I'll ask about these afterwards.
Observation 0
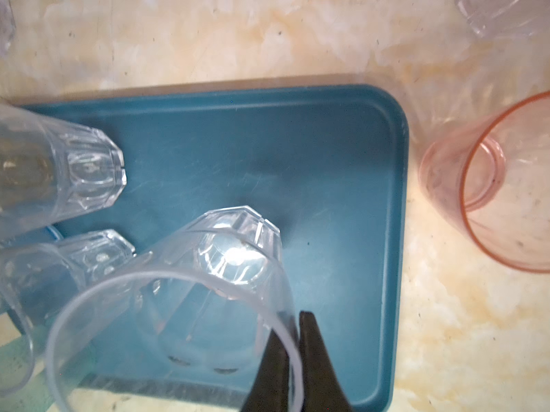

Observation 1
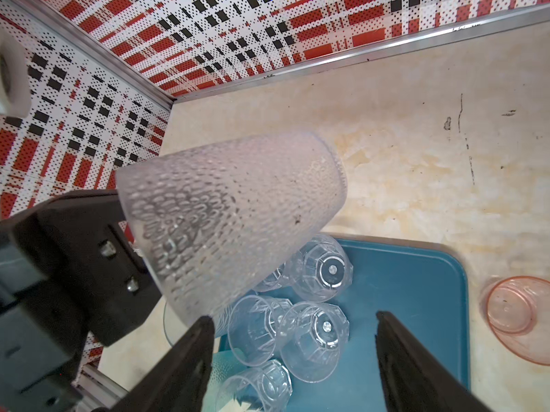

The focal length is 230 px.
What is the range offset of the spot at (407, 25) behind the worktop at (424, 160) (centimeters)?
About 7.2 cm
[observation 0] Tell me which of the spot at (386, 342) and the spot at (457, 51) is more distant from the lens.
The spot at (386, 342)
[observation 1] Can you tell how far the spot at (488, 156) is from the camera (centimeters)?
About 31.7 cm
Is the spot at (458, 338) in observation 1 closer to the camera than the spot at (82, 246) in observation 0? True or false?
False
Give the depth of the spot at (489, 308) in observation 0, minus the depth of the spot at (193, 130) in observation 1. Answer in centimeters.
-50.2 cm
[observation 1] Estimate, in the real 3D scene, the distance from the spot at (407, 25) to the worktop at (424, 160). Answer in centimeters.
About 27.1 cm
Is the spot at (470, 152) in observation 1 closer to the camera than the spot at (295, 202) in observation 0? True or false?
False
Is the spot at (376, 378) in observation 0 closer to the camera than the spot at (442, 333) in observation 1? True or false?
True
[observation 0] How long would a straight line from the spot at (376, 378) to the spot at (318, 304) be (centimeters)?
About 8.3 cm
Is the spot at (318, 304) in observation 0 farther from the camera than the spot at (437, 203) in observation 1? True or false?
False
